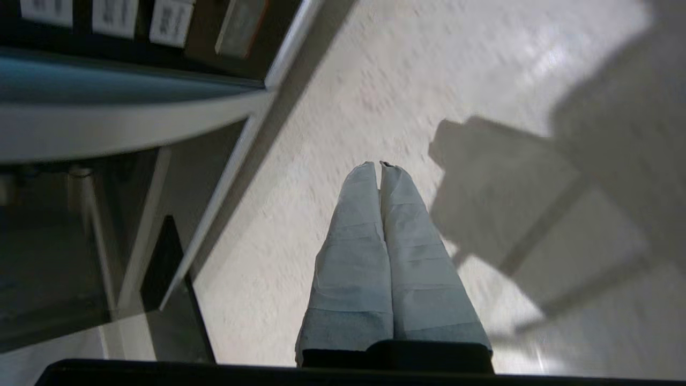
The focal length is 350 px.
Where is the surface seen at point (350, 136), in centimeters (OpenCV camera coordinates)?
(0.4, -3.3, 19.4)

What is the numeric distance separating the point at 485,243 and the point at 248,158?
196 mm

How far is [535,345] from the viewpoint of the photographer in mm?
132

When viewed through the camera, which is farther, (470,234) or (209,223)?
(209,223)

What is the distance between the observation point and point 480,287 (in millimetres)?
147

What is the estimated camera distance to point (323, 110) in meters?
0.209

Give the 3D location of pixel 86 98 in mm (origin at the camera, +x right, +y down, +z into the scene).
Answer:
(-101, -38, 136)

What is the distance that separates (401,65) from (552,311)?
4.83 inches

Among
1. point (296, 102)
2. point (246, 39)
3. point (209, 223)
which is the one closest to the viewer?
point (246, 39)

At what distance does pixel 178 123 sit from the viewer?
17.0cm

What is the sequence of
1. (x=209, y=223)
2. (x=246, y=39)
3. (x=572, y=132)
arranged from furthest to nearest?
(x=209, y=223), (x=246, y=39), (x=572, y=132)

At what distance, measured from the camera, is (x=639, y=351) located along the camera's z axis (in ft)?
0.360

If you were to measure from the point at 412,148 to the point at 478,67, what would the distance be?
0.045 meters

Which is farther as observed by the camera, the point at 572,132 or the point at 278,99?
the point at 278,99

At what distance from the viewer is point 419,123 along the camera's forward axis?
16.1 centimetres

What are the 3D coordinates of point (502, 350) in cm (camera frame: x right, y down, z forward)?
(6.7, 6.5, 14.3)

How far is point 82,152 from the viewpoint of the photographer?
0.148 meters

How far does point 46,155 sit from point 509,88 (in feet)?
0.611

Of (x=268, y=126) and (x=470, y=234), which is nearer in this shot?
(x=470, y=234)

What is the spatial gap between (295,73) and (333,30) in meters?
0.040

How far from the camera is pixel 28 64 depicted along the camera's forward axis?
0.126 meters

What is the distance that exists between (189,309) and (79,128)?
1.031 ft

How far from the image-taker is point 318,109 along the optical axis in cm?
21.2
